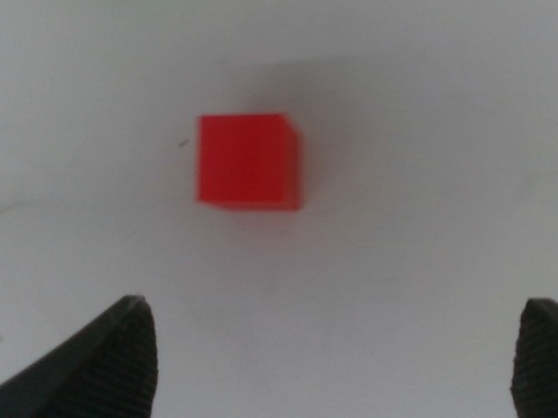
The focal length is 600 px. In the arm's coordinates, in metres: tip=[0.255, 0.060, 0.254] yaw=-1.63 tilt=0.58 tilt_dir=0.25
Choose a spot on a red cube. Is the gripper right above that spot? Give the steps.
Red cube: at (247, 175)
Going straight down, the gripper lands at: (394, 311)
Offset right in the picture: about -0.066 m
Offset up in the picture: about 0.066 m
Picture right, in the arm's axes = (cos(yaw), sin(yaw)) = (cos(-1.63), sin(-1.63)) = (-0.059, -0.998)
Picture up, in the arm's axes = (-sin(yaw), cos(yaw)) = (0.998, -0.059)
Move = offset right * picture right + offset up * picture up = -0.066 * (-0.059, -0.998) + 0.066 * (0.998, -0.059) = (0.070, 0.062) m
Goal = tip + move = (0.255, 0.060) + (0.070, 0.062) = (0.325, 0.122) m
Length of the move = sqrt(0.070^2 + 0.062^2) = 0.094 m
Lined up (within 0.02 m)? 0.094 >= 0.02, so no
